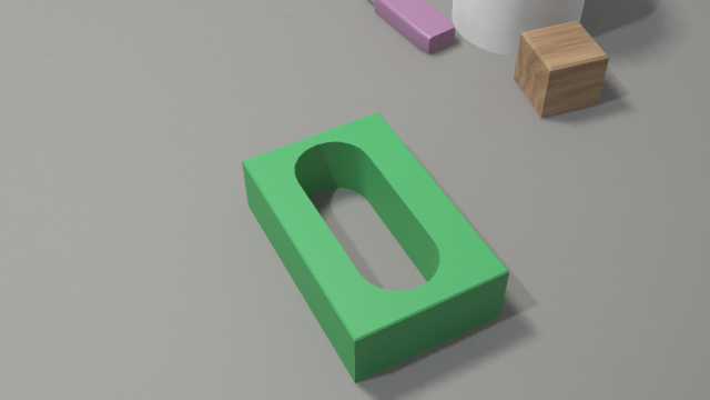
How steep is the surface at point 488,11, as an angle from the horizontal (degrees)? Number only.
89
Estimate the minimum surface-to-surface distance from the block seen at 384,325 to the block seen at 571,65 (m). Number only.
0.063
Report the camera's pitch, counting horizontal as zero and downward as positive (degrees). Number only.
47
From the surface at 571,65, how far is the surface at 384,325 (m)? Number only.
0.130
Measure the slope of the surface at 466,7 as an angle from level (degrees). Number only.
89
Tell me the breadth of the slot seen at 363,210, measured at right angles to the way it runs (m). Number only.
0.025
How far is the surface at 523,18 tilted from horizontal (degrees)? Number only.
89
